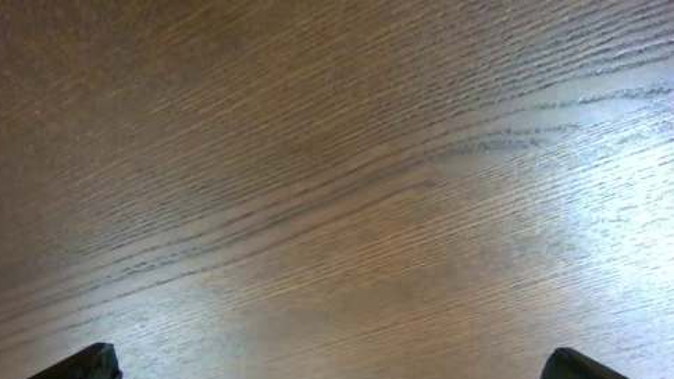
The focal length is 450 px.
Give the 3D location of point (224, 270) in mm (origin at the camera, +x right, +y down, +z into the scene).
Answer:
(-57, 41, 226)

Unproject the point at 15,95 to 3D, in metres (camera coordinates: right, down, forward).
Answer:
(-0.134, -0.039, 0.186)

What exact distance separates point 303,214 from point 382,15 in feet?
0.301

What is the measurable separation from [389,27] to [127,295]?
18.9 cm

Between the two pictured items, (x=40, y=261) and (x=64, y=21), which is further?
(x=40, y=261)

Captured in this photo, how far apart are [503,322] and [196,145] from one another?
0.178 meters

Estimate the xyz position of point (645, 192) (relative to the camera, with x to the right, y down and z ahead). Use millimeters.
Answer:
(134, 1, 197)

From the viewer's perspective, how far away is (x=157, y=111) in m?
0.187

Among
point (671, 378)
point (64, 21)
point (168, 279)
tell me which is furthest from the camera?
point (671, 378)

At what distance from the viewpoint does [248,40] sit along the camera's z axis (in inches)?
6.78

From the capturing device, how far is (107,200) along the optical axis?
209 millimetres

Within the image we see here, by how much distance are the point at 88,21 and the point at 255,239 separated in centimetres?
11.4

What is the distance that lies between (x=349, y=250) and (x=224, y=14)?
11.7 centimetres

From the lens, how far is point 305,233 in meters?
0.214

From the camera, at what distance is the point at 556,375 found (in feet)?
0.293

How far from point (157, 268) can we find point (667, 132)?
0.783ft

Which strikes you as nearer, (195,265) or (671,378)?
(195,265)

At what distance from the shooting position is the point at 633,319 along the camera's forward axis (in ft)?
0.762

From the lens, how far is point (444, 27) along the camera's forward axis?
0.550ft

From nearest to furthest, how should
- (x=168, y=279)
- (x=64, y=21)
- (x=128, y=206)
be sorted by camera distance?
(x=64, y=21) < (x=128, y=206) < (x=168, y=279)

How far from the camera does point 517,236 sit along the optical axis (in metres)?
0.210

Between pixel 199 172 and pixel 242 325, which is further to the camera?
pixel 242 325

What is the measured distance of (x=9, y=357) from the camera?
266 millimetres
